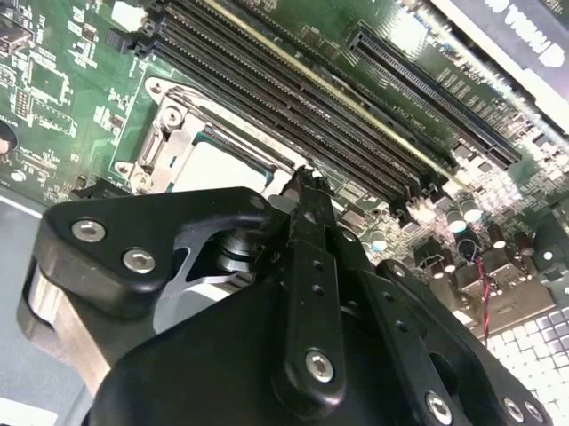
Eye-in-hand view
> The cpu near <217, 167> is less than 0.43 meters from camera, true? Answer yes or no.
Yes
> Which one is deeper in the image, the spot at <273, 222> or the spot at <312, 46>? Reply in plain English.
It would be the spot at <312, 46>.
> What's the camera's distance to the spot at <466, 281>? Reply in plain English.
0.200 meters.
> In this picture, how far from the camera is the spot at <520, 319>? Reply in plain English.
About 0.180 meters from the camera.
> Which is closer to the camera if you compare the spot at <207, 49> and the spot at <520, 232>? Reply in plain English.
The spot at <207, 49> is nearer.
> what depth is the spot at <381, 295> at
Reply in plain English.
Somewhere near 0.090 meters.
